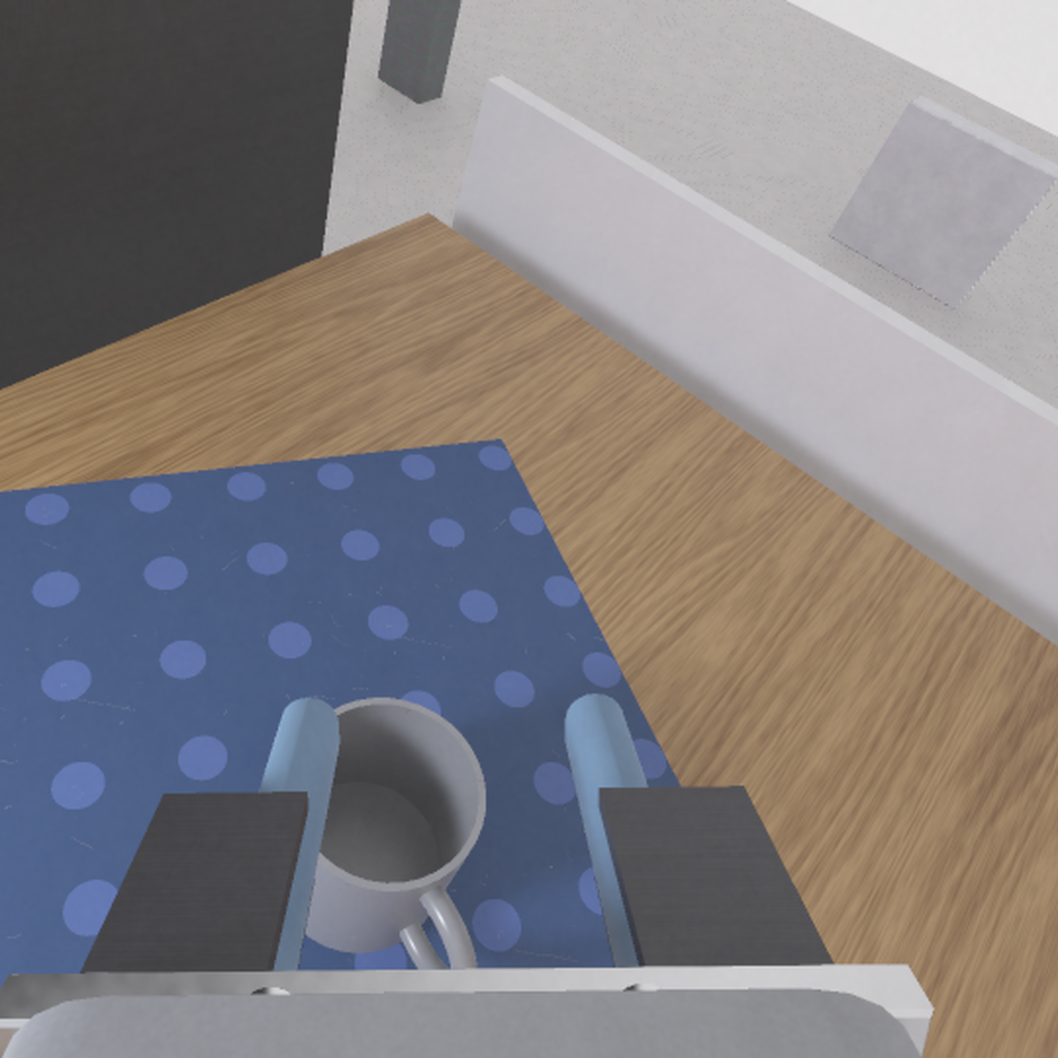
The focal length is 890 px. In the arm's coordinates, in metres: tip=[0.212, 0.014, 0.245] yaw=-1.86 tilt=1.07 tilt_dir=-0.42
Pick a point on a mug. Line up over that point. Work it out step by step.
Mug: pixel (396, 833)
Spot straight below the gripper: (297, 1056)
Error right in the picture ≈ 0.038 m
Error up in the picture ≈ 0.094 m
Picture right, in the arm's axes = (cos(yaw), sin(yaw)) = (cos(-1.86), sin(-1.86)) = (-0.285, -0.958)
Picture up, in the arm's axes = (-sin(yaw), cos(yaw)) = (0.958, -0.285)
Move = error right · picture right + error up · picture up = 0.038 · (-0.285, -0.958) + 0.094 · (0.958, -0.285) = (0.079, -0.063) m
New position = tip + move = (0.212, 0.014) + (0.079, -0.063) = (0.291, -0.049) m
Length of the move = √(0.079² + (-0.063)²) = 0.101 m
Lined up before the move (within 0.02 m)? 0.101 ≥ 0.02, so no
